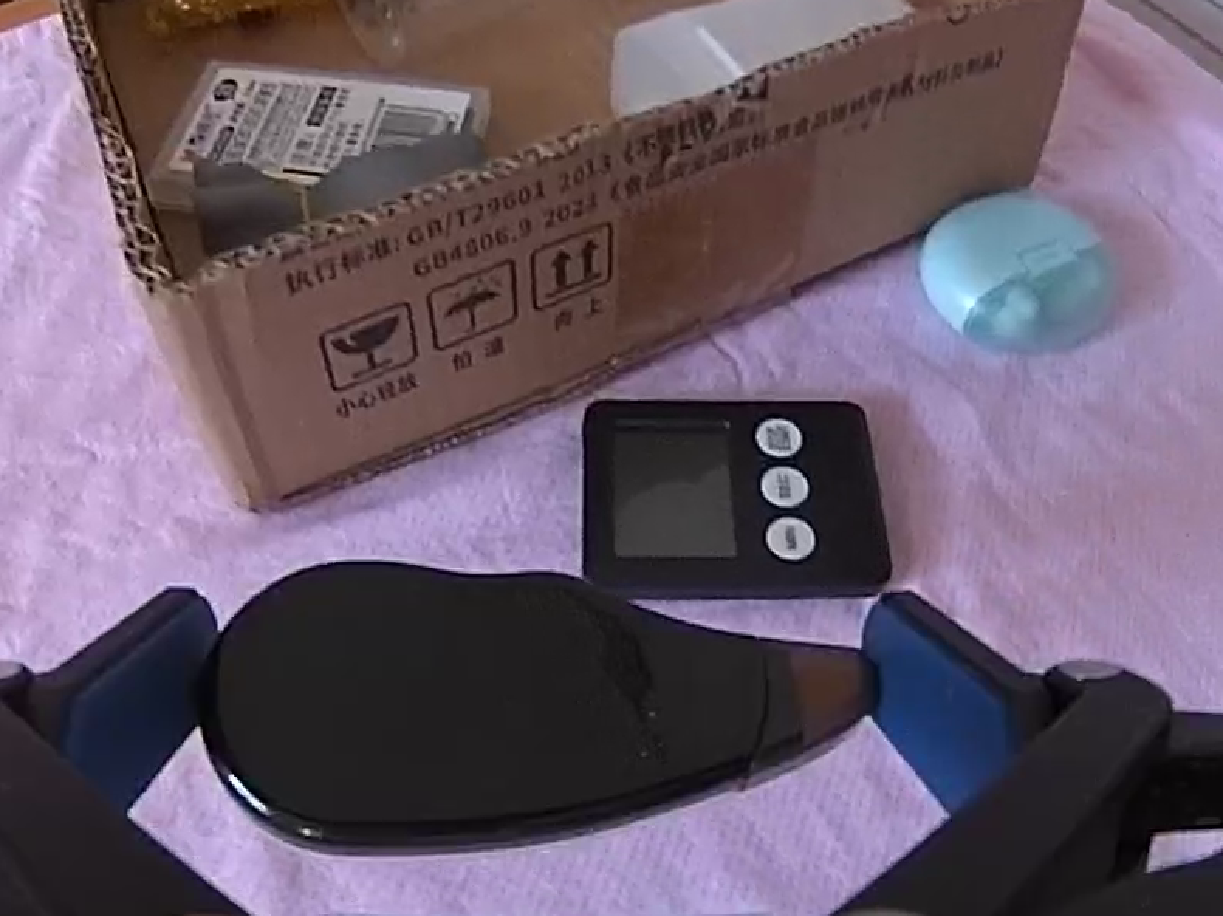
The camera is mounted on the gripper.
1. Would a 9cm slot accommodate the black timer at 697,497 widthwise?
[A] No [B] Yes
B
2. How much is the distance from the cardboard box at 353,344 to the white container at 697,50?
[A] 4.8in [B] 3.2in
A
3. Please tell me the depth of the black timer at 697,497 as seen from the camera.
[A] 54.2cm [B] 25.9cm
B
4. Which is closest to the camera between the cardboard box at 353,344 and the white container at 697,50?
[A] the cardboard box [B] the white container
A
